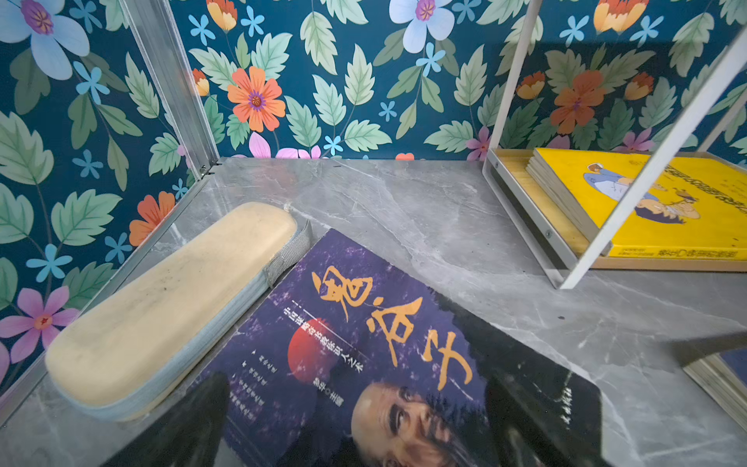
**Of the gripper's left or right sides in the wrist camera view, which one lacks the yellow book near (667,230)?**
Left.

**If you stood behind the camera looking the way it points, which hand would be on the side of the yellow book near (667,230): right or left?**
Right.

